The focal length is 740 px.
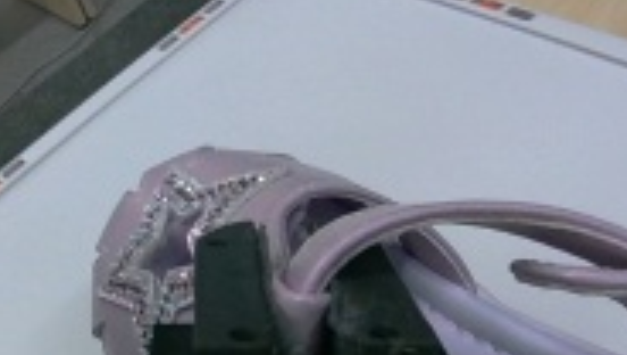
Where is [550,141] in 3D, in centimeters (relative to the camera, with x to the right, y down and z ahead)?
(7.3, -1.1, 24.2)

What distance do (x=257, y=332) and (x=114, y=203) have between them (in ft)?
0.615

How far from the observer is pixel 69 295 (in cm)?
23.2

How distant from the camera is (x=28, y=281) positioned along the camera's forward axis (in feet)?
0.784

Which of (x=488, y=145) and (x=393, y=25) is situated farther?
(x=393, y=25)

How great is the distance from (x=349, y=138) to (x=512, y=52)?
2.55 inches

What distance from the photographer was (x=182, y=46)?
0.308m

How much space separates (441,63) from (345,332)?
8.03 inches

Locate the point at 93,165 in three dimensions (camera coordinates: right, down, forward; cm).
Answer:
(-8.2, -0.5, 27.1)

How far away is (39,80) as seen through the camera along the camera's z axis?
1.733m

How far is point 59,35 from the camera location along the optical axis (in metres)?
1.838

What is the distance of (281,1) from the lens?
0.316 metres

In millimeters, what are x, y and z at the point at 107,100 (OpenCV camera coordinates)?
(-83, -31, 291)

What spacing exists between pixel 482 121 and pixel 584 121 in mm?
30

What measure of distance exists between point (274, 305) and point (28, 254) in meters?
0.180

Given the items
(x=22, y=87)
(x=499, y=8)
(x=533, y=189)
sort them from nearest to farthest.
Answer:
(x=533, y=189) → (x=499, y=8) → (x=22, y=87)

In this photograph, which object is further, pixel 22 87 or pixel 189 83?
pixel 22 87

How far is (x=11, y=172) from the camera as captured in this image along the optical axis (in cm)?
27.4

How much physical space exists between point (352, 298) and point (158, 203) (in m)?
0.079

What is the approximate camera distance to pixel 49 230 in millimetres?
253

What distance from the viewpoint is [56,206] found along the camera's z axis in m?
0.260

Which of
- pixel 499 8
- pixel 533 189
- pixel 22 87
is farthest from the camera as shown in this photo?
pixel 22 87

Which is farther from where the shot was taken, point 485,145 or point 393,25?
point 393,25
